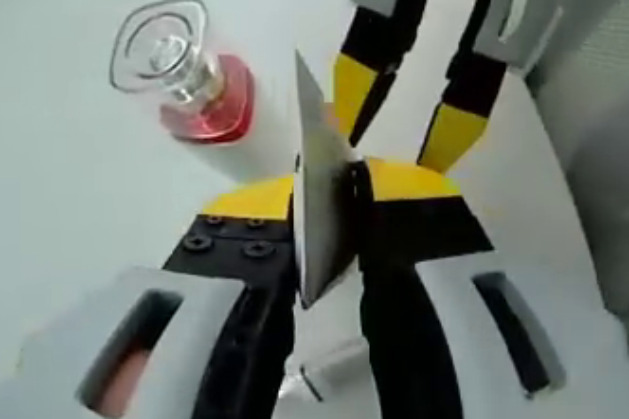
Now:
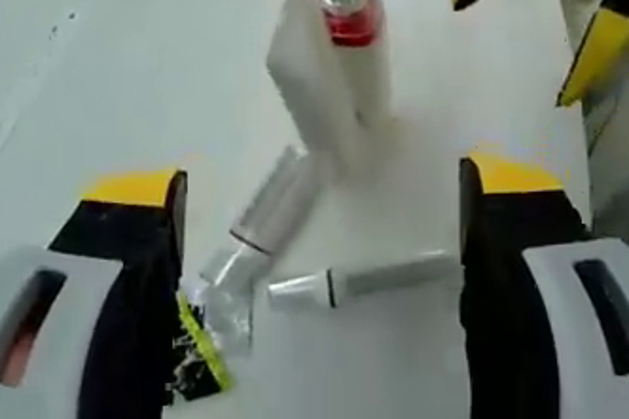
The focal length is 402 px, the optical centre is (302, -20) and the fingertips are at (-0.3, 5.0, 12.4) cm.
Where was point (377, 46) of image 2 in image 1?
[250, 134]
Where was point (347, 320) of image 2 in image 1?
[341, 408]
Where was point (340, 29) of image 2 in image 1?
[197, 128]
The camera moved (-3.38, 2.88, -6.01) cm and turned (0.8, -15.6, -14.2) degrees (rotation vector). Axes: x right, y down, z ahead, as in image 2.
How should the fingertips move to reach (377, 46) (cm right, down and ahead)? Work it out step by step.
In image 1: (250, 134)
Lens distortion: small
Without the rotation = (250, 134) rotated by (-0.8, 15.6, 14.2) degrees = (322, 135)
Parallax in y = 135 - 46 = 89 px
Pixels from centre = 135 - (-20) = 155 px
Depth = (focal length * move down - pixels from centre * move ahead) / parallax = (402 * 2.88 - 155 * (-6.01)) / 89 = (1157.76 - (-931.55)) / 89 = 2089.31 / 89 = 23.5 cm
Right of the camera = (x - centre x) * depth / focal length = (377 - 302) * 23.5 / 402 = 4.4 cm
Down from the camera = (y - centre y) * depth / focal length = (46 - (-20)) * 23.5 / 402 = 3.9 cm
Offset = (right, down, depth) - fingertips = (4.4, 3.9, 23.5) - (-0.3, 5.0, 12.4) = (4.7, -1.1, 11.1) cm
Between the fingers? no
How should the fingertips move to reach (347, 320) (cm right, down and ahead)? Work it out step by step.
In image 1: (341, 408)
Lens distortion: too large to triangulate
Depth by eye ~ 19.2 cm
Right of the camera ~ 3.0 cm
Down from the camera ~ 22.3 cm
Offset = (right, down, depth) - fingertips = (3.0, 22.3, 19.2) - (-0.3, 5.0, 12.4) = (3.3, 17.3, 6.8) cm
Between the fingers? no
